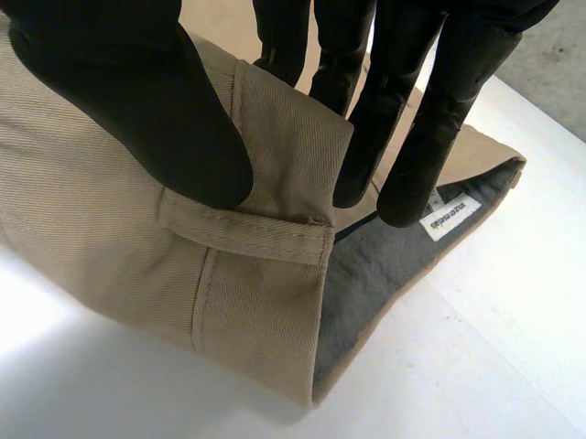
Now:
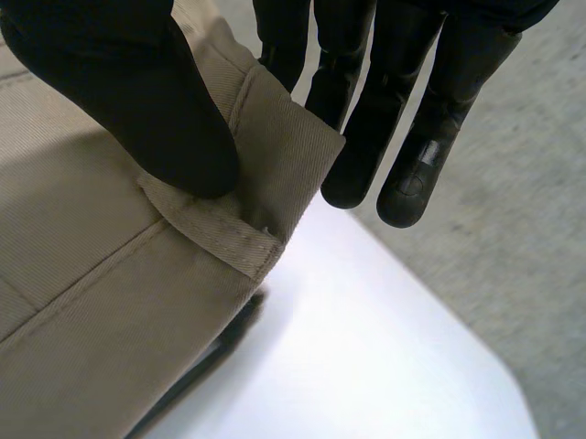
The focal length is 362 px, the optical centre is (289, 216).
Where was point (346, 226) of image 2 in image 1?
[550, 130]
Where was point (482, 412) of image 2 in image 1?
out of view
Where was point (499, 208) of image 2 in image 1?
out of view
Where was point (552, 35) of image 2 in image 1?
out of view
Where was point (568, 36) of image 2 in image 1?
out of view
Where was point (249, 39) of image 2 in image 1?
out of view
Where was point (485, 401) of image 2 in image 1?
out of view
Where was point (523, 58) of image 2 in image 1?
out of view
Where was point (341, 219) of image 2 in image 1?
[544, 124]
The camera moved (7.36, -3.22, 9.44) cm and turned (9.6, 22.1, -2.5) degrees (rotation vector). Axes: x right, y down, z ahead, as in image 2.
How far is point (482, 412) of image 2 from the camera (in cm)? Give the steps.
Match in image 1: out of view, so can't triangulate
Depth ≈ 42.2 cm
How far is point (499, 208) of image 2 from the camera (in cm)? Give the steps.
Match in image 1: out of view, so can't triangulate
Depth ≈ 54.7 cm
